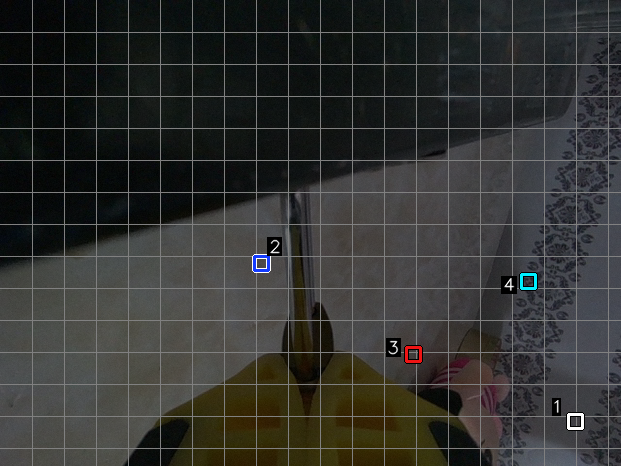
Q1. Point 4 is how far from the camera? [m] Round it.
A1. 0.59 metres

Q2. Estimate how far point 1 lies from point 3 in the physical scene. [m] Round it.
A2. 0.36 metres

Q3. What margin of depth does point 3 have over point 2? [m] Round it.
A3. 0.20 metres

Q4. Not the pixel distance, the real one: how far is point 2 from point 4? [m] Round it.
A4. 0.57 metres

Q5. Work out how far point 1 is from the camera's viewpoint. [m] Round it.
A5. 0.54 metres

